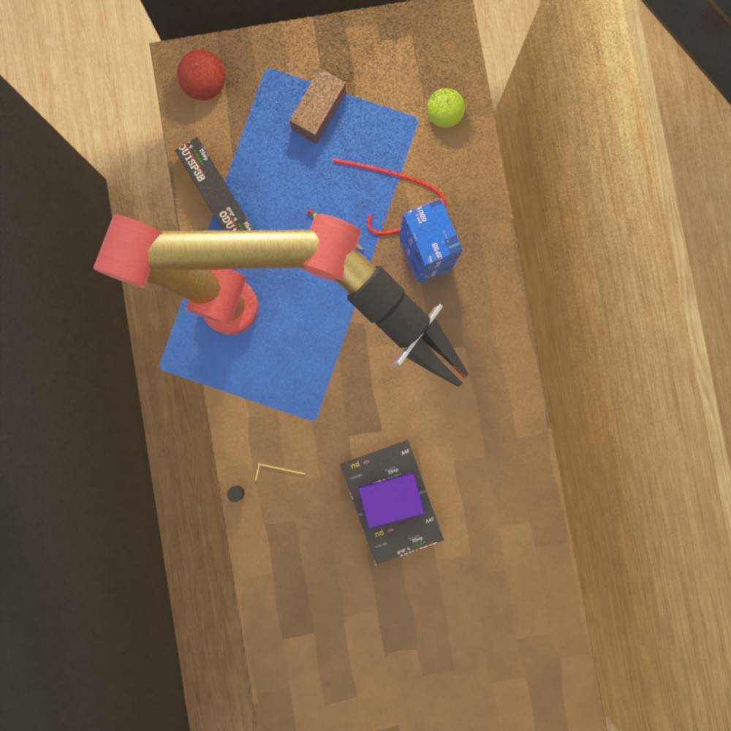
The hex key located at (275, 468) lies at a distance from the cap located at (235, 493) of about 0.08 m.
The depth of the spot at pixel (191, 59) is 1.56 m.
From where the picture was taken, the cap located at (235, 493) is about 1.56 m away.
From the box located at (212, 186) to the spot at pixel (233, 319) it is 0.23 m.
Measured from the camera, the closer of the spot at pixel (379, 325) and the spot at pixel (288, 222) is the spot at pixel (379, 325).
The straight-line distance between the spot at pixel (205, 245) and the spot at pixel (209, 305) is 0.14 m.
